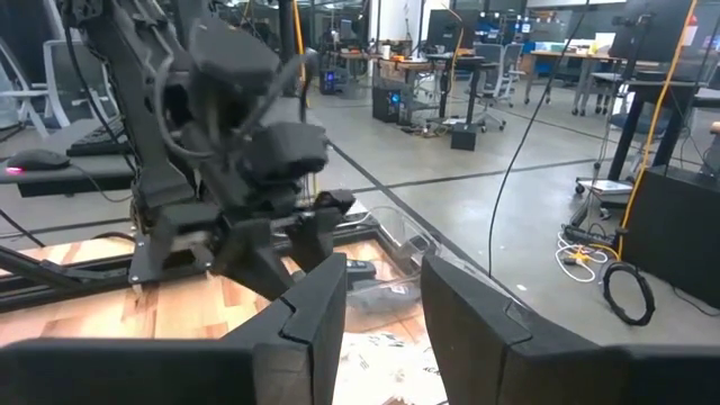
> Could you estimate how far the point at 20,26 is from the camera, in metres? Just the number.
3.00
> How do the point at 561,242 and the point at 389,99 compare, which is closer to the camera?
point at 561,242
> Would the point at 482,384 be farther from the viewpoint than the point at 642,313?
Nope
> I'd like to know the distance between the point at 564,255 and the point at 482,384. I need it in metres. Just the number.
2.59
